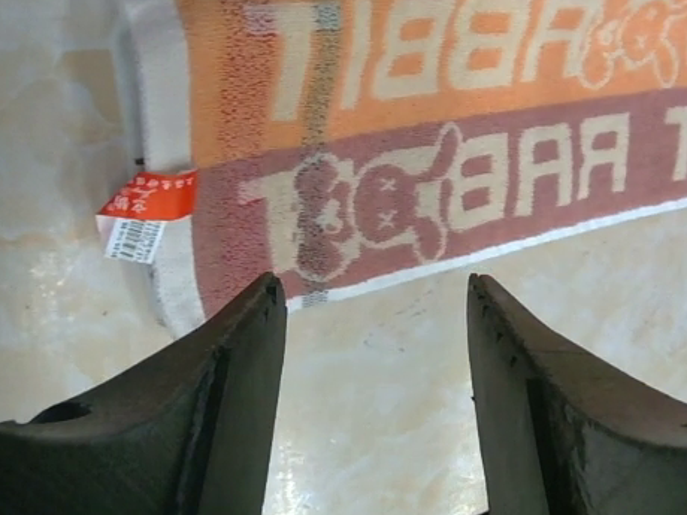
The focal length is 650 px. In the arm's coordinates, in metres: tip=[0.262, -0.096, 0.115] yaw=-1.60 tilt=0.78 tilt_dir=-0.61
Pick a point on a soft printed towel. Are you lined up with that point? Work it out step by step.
Soft printed towel: pixel (427, 118)
Going straight down, the gripper lands at: (243, 202)
Offset right in the image ≈ 0.083 m
Offset up in the image ≈ 0.025 m
Image right, in the arm's axes = (cos(yaw), sin(yaw)) = (cos(-1.60), sin(-1.60)) = (-0.029, -1.000)
Image up, in the arm's axes = (-sin(yaw), cos(yaw)) = (1.000, -0.029)
Move = offset right × image right + offset up × image up = 0.083 × (-0.029, -1.000) + 0.025 × (1.000, -0.029) = (0.023, -0.084) m
Goal = tip + move = (0.262, -0.096) + (0.023, -0.084) = (0.285, -0.180) m
Distance to move = √(0.023² + (-0.084)²) = 0.087 m
Lined up (within 0.02 m)? 0.087 ≥ 0.02, so no
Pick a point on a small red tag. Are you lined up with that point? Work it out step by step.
Small red tag: pixel (160, 196)
Going straight down, the gripper lands at: (243, 202)
Offset right in the image ≈ -0.031 m
Offset up in the image ≈ 0.009 m
Image right, in the arm's axes = (cos(yaw), sin(yaw)) = (cos(-1.60), sin(-1.60)) = (-0.029, -1.000)
Image up, in the arm's axes = (-sin(yaw), cos(yaw)) = (1.000, -0.029)
Move = offset right × image right + offset up × image up = -0.031 × (-0.029, -1.000) + 0.009 × (1.000, -0.029) = (0.010, 0.031) m
Goal = tip + move = (0.262, -0.096) + (0.010, 0.031) = (0.272, -0.065) m
Distance to move = √(0.010² + 0.031²) = 0.033 m
Lined up (within 0.02 m)? 0.033 ≥ 0.02, so no
